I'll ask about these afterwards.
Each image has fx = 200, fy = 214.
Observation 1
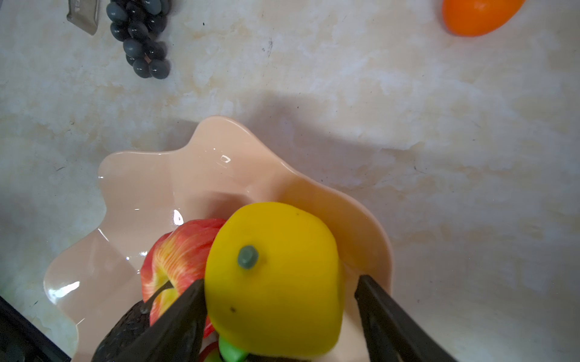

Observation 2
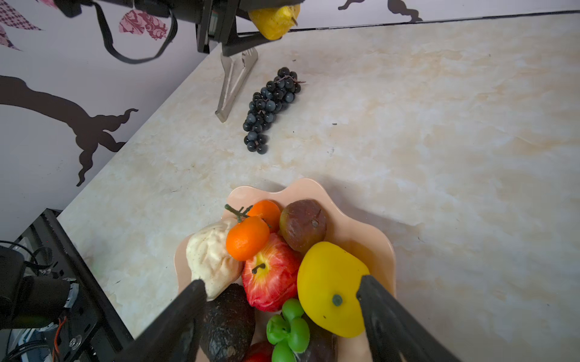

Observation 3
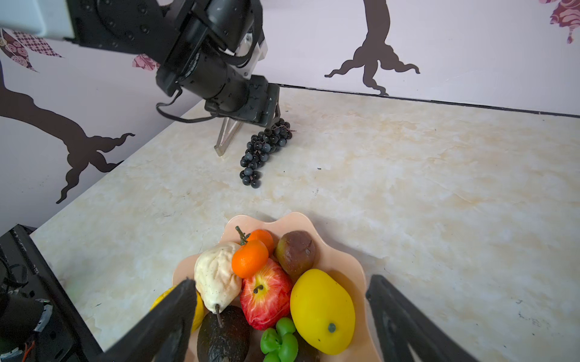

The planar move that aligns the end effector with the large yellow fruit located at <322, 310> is 3.9 centimeters to the right and 10.2 centimeters down.
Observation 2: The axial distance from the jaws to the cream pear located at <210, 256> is 8.1 centimeters.
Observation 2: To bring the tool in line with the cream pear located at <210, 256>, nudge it left.
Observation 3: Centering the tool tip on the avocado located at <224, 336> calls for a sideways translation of 5.4 centimeters to the left.
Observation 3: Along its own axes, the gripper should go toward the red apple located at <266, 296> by 1.4 centimeters to the left and 13.1 centimeters down.
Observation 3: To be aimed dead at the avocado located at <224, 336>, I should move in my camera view down.
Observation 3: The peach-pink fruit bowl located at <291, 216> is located 20.0 centimeters from the end effector's fingertips.
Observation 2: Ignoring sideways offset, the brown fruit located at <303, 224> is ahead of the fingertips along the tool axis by 9.7 centimeters.
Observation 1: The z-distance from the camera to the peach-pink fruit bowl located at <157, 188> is 16.4 centimeters.
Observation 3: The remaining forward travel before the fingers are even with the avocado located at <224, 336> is 4.9 centimeters.
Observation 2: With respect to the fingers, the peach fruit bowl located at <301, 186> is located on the right.
